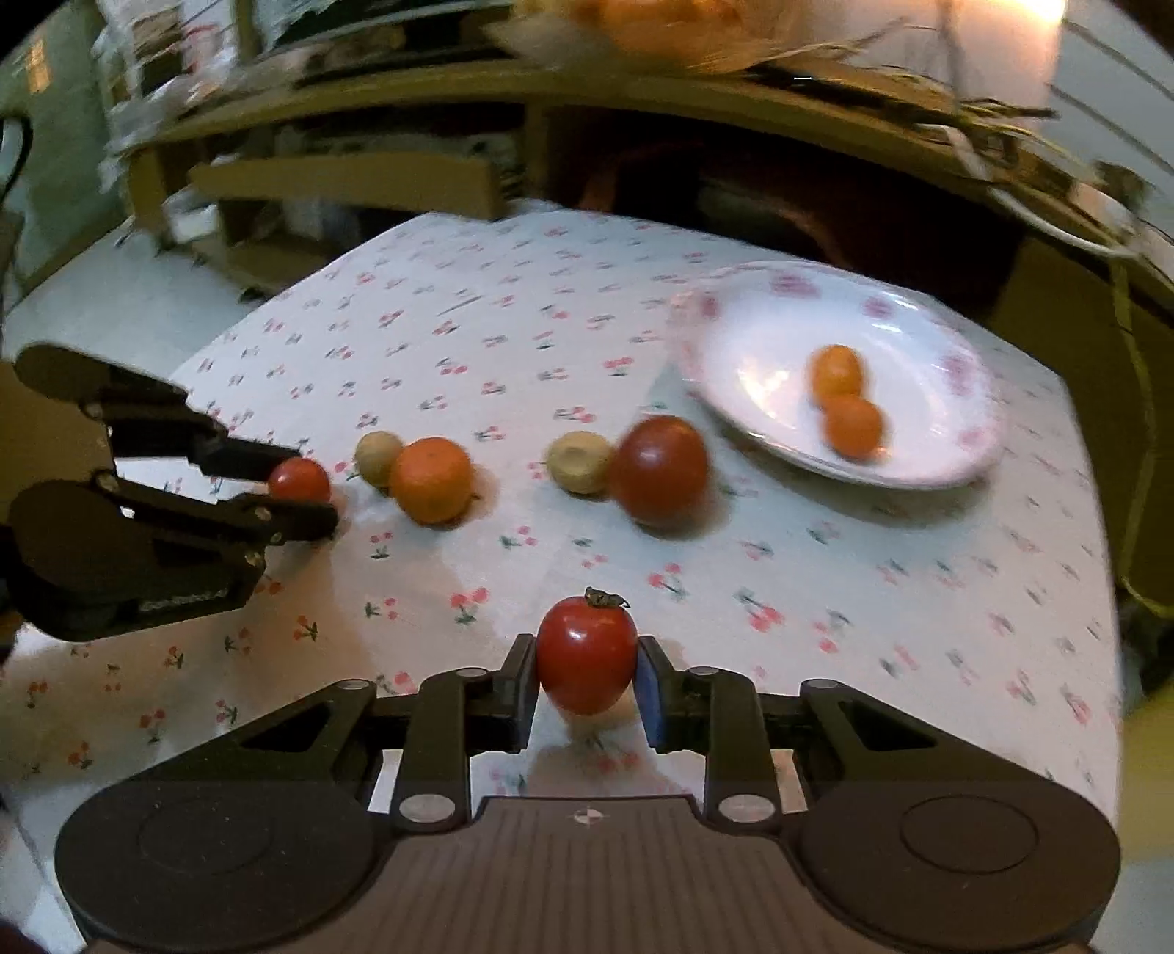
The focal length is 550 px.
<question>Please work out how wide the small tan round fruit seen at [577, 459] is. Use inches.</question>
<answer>1.0 in</answer>
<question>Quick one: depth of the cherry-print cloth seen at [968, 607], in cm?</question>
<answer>18.8 cm</answer>
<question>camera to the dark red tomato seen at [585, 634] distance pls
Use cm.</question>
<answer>12.8 cm</answer>
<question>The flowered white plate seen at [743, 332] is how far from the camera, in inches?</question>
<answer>11.2 in</answer>
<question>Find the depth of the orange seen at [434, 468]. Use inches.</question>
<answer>8.1 in</answer>
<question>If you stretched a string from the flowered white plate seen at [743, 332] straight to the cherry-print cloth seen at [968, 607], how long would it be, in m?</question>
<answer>0.187 m</answer>
